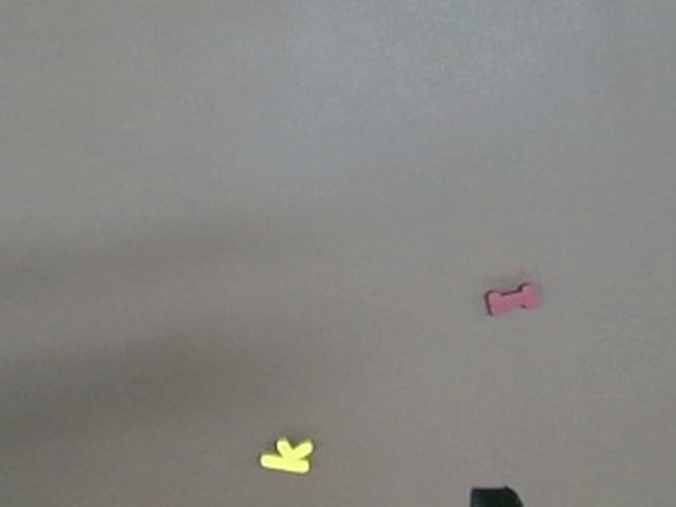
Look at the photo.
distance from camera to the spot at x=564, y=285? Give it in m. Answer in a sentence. The camera is separated from the spot at x=564, y=285 by 0.614 meters.
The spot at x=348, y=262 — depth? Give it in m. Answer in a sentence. The camera is separated from the spot at x=348, y=262 by 0.605 meters.
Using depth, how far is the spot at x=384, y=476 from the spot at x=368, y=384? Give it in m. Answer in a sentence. The distance separating the spot at x=384, y=476 and the spot at x=368, y=384 is roughly 0.067 meters.
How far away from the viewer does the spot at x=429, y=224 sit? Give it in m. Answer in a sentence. The spot at x=429, y=224 lies at roughly 0.603 meters from the camera.
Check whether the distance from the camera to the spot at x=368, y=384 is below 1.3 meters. yes
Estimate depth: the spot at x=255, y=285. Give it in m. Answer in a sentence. From the viewpoint of this photo, the spot at x=255, y=285 is 0.603 meters away.
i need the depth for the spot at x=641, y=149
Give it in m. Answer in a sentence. Seen from the camera, the spot at x=641, y=149 lies at a depth of 0.602 meters.
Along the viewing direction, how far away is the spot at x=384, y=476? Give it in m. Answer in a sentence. The depth at the spot at x=384, y=476 is 0.628 meters.
